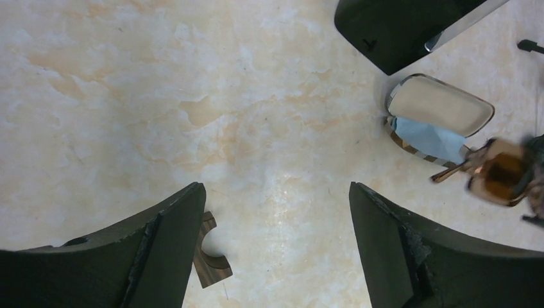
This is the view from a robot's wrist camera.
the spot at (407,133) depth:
34.2 centimeters
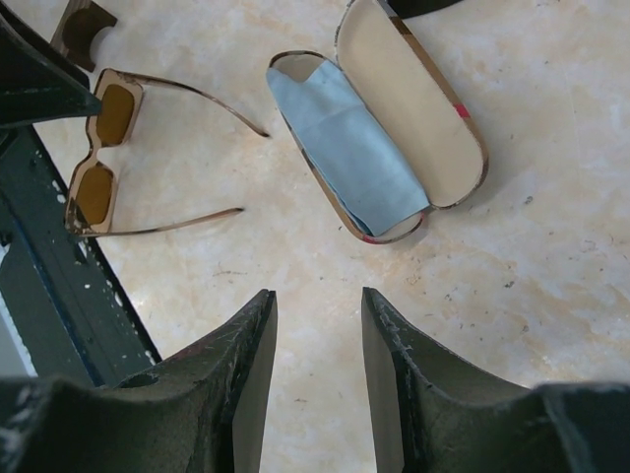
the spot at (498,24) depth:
29.3 centimeters
